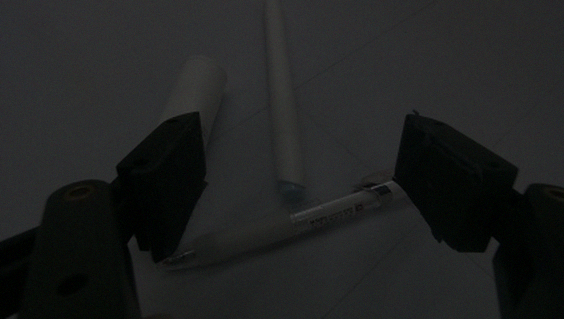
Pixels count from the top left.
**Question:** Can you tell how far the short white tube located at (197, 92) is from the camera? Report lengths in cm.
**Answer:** 13.5 cm.

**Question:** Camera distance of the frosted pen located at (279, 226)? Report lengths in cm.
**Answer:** 11.4 cm.

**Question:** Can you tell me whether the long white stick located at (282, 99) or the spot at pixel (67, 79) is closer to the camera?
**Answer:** The long white stick located at (282, 99).

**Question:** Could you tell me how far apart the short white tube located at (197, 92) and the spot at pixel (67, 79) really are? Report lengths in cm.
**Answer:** 10.0 cm.

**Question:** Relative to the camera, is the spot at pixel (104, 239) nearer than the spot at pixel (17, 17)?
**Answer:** Yes.

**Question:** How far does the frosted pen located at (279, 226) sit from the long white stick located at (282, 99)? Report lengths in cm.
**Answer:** 6.9 cm.

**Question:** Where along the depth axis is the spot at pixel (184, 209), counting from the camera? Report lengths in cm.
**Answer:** 9.1 cm.

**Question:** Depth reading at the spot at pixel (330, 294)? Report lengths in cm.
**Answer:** 10.8 cm.

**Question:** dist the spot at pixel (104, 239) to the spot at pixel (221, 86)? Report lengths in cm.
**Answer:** 10.6 cm.

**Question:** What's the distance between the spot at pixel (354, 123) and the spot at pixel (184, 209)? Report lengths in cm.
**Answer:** 9.7 cm.

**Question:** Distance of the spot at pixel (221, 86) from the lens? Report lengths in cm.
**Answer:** 14.8 cm.

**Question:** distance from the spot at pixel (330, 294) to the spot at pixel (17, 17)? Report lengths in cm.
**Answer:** 27.7 cm.

